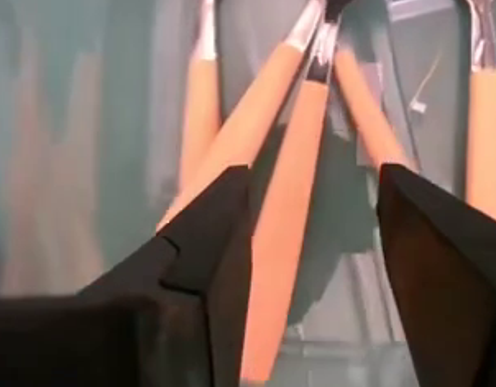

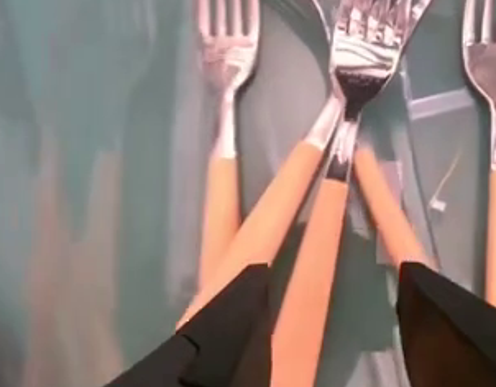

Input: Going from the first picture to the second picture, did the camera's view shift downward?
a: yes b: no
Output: b
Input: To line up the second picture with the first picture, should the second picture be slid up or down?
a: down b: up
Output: b
